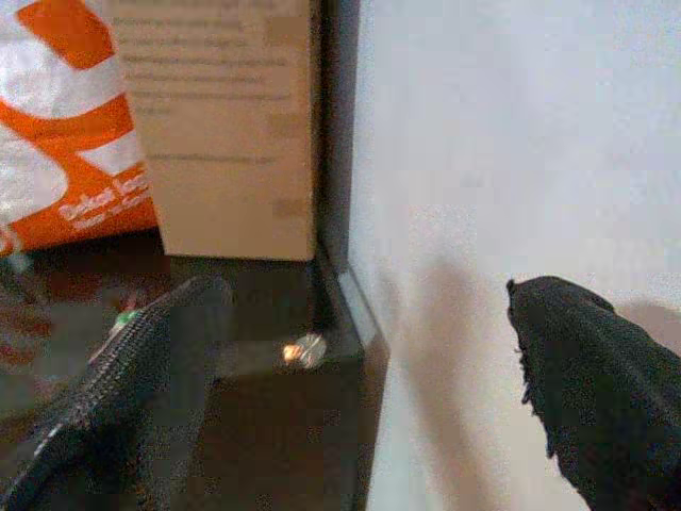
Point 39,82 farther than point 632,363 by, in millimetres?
338 mm.
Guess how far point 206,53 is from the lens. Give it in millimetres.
373 mm.
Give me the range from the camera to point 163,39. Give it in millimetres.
369 mm.
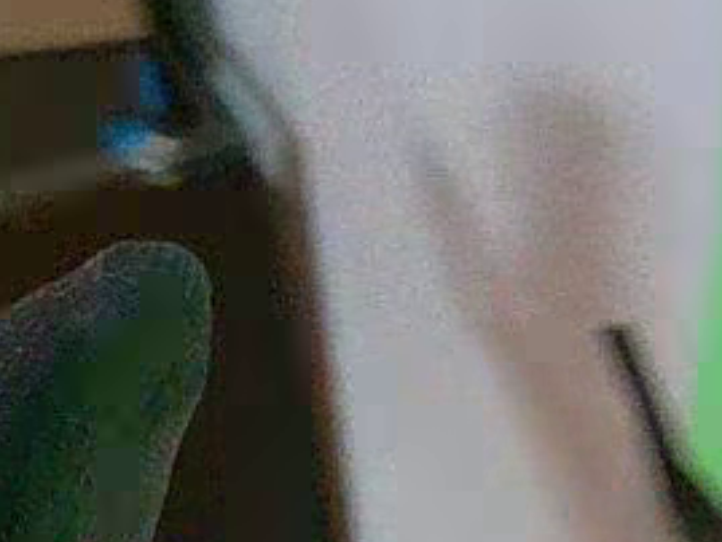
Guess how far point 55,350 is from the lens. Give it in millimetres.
77 mm.
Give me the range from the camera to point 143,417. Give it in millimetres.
84 mm.
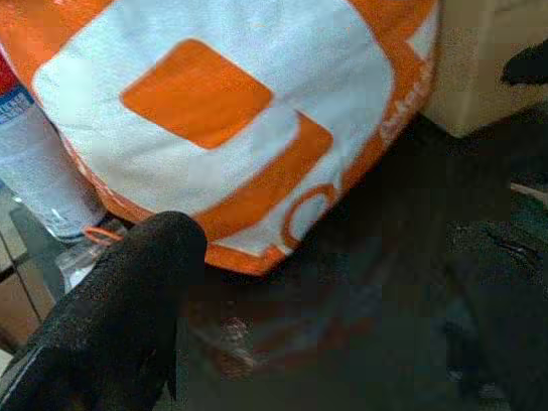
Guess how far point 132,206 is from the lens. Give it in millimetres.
280 mm.
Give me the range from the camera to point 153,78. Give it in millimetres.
198 mm.
